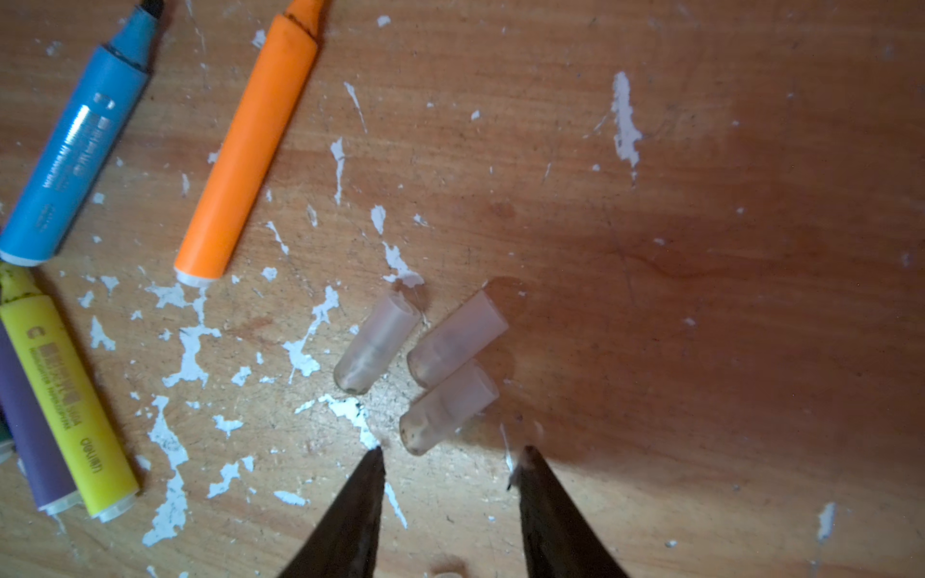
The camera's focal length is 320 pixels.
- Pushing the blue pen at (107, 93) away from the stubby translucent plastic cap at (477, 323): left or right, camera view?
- left
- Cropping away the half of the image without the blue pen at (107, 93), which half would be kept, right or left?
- left
